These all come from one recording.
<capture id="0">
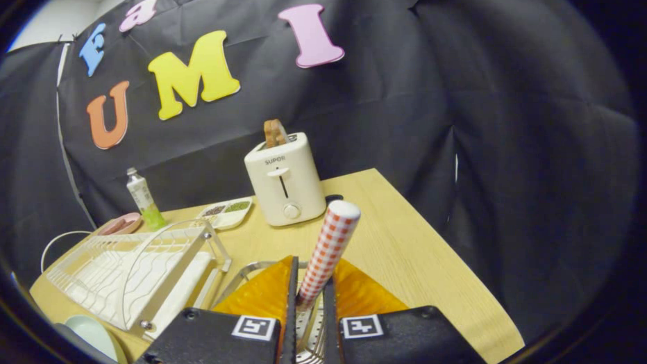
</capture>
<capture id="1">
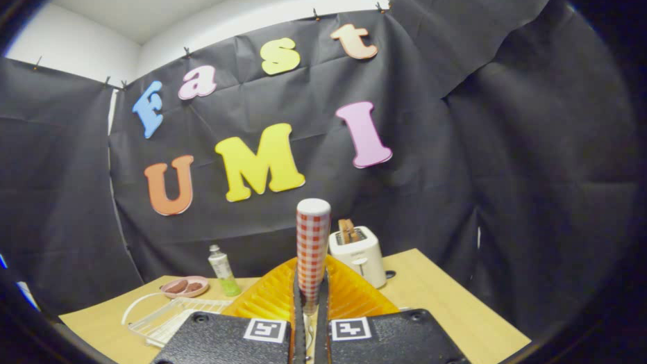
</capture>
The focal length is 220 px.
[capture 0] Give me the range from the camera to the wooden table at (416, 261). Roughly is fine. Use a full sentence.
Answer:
The camera sees the wooden table at (416, 261) at a depth of 24 cm.
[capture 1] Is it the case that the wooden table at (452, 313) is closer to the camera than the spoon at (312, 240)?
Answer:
No
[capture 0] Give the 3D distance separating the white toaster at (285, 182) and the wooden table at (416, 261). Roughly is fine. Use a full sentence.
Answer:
Measured in 3D, the distance from the white toaster at (285, 182) to the wooden table at (416, 261) is 25 cm.
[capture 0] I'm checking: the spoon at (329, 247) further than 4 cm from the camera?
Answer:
Yes
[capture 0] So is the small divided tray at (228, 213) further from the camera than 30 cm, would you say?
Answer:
Yes
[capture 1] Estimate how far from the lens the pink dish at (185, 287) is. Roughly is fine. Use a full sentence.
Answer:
The pink dish at (185, 287) has a depth from the camera of 62 cm.
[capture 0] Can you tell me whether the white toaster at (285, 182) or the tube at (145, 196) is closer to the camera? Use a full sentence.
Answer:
Of the white toaster at (285, 182) and the tube at (145, 196), the camera is closer to the white toaster.
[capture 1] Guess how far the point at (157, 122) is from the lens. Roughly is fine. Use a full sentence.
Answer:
The image puts the point at (157, 122) at a depth of 88 cm.
